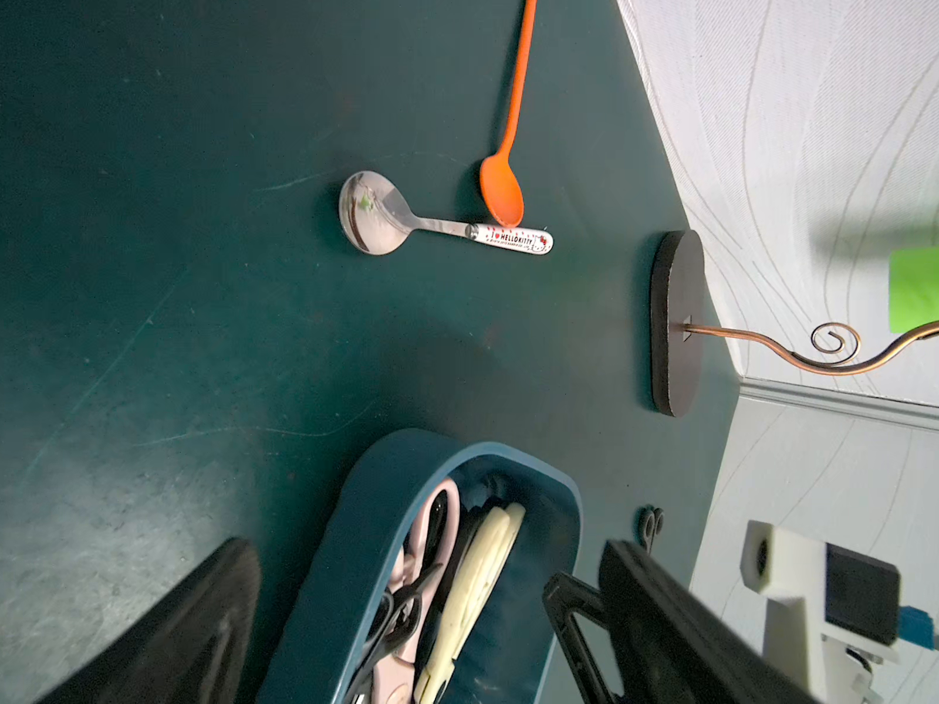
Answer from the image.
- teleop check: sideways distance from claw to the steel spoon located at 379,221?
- About 2.4cm to the left, I think.
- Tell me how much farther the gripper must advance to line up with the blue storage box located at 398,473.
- That'd be 6.9cm.
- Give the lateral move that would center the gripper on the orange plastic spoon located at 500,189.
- I'd say 4.4cm to the right.
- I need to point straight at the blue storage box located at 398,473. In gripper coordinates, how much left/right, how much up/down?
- Aligning the claw with the blue storage box located at 398,473 in the end effector's frame takes 1.4cm to the left and 3.9cm down.
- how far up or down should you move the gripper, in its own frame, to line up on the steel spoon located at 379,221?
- The up/down offset of the steel spoon located at 379,221 from the tool axis, in the tool frame, is 5.2cm up.
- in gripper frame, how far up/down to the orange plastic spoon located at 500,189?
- The up/down move of the end effector in its own frame that lines it up with the orange plastic spoon located at 500,189 is 5.6cm up.
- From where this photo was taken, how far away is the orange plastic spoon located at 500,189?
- It's 24.9cm away.
